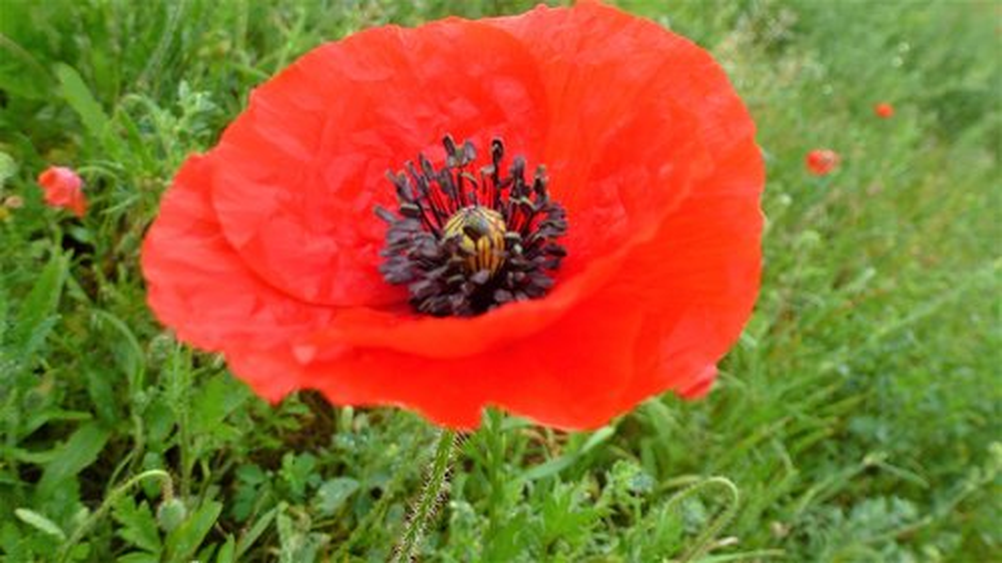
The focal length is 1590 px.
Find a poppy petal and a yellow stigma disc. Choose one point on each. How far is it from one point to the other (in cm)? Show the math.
Poppy petal: pixel (357, 141), depth: about 20.2 cm
Yellow stigma disc: pixel (479, 237), depth: about 19.5 cm
Gap across the image: about 2.0 cm
Depth gap = 20.2 - 19.5 = 0.7 cm
Total distance = sqrt(gap across the image^2 + depth gap^2) = sqrt(2.0^2 + 0.7^2) = 2.1 cm
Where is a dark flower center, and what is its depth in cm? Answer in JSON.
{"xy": [471, 233], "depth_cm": 19.5}
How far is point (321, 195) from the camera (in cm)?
19.8
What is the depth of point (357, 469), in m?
0.24
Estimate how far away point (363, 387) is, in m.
0.16
